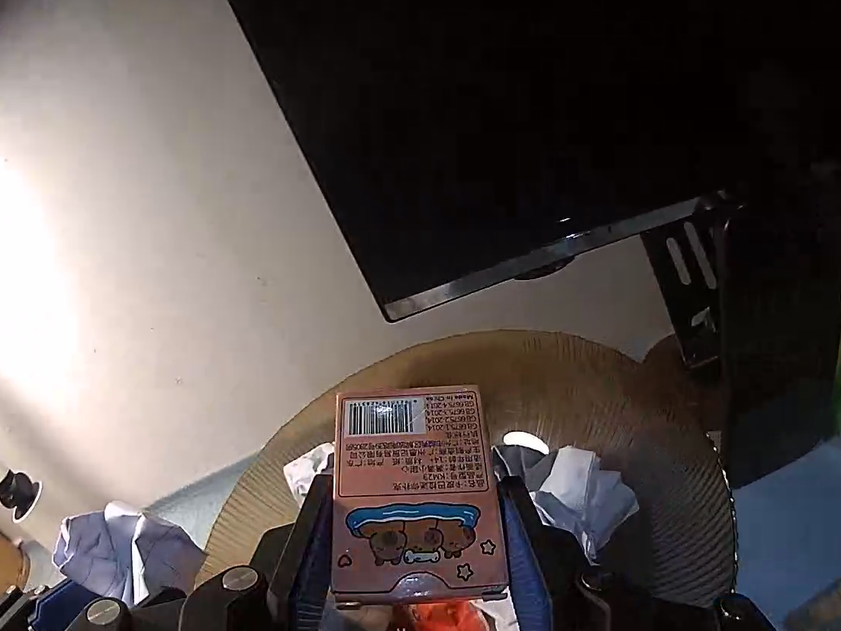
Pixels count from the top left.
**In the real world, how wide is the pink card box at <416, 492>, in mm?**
Looks like 40 millimeters.

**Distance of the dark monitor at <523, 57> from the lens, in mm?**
112 millimeters from the camera.

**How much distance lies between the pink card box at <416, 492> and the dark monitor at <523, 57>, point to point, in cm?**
The distance is about 12.4 centimeters.

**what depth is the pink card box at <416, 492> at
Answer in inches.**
4.3 inches.

